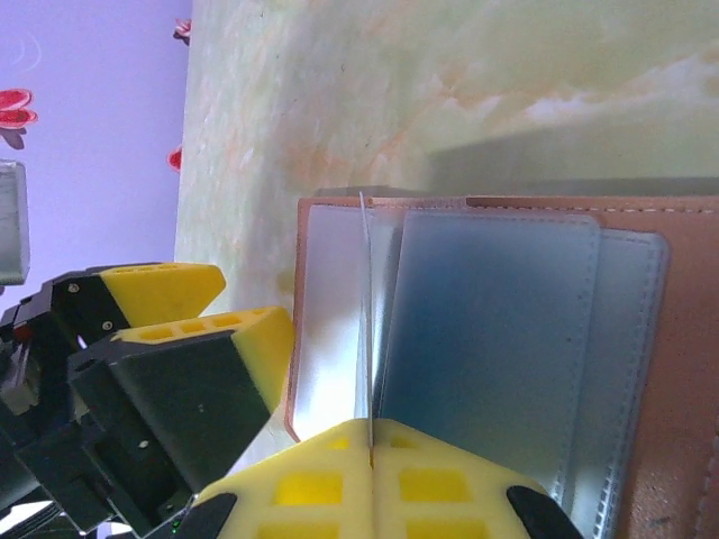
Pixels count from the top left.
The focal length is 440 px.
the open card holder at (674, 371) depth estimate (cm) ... 7
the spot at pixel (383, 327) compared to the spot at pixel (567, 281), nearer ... spot at pixel (567, 281)
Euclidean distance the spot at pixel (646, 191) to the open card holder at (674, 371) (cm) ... 3
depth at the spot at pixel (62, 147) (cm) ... 55
